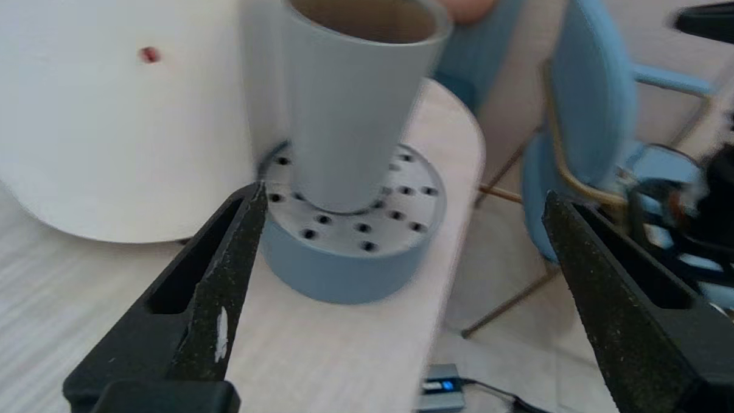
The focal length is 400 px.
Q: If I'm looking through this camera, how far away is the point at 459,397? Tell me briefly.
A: Somewhere near 930 mm.
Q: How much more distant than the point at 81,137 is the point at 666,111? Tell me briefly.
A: About 874 mm.
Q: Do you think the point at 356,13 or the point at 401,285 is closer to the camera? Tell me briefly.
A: The point at 356,13.
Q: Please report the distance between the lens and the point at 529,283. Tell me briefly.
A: 1251 mm from the camera.
